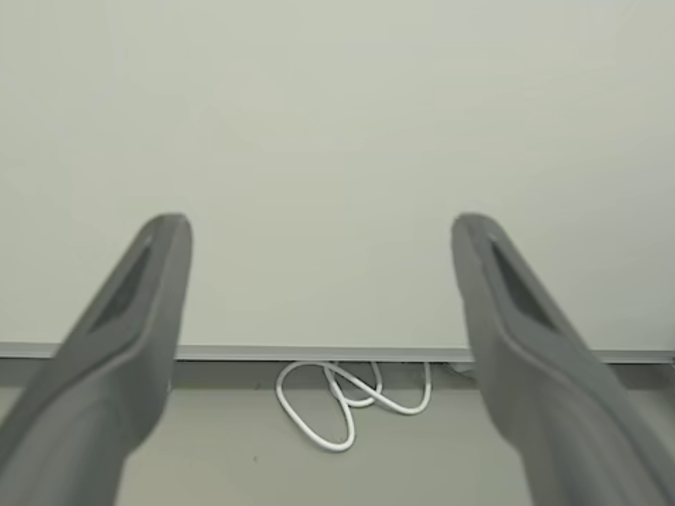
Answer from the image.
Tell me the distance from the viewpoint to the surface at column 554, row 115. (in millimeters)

742

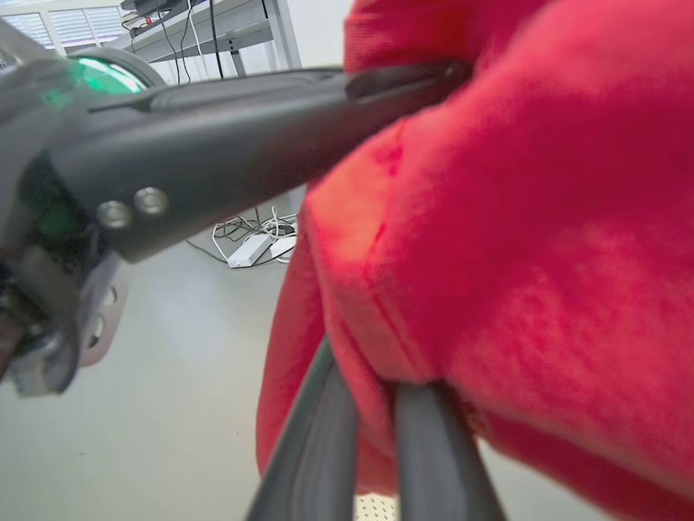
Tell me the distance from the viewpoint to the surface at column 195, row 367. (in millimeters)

904

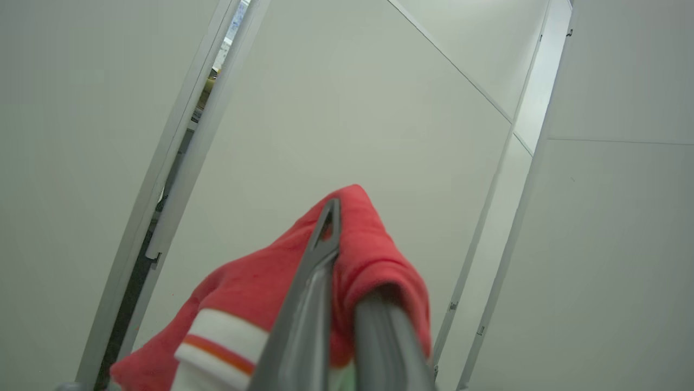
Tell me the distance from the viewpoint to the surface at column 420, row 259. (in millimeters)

906

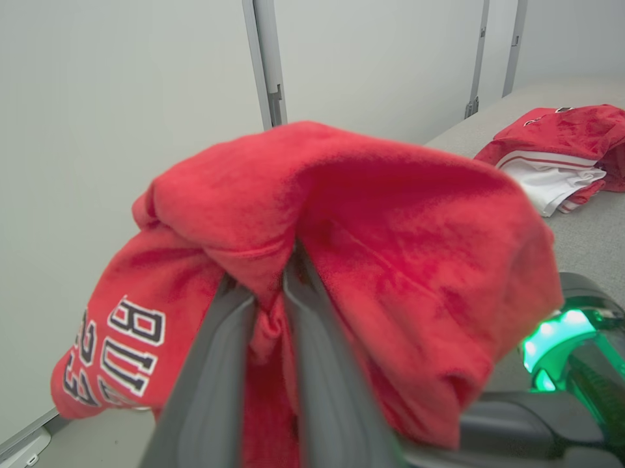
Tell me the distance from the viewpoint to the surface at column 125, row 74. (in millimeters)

481

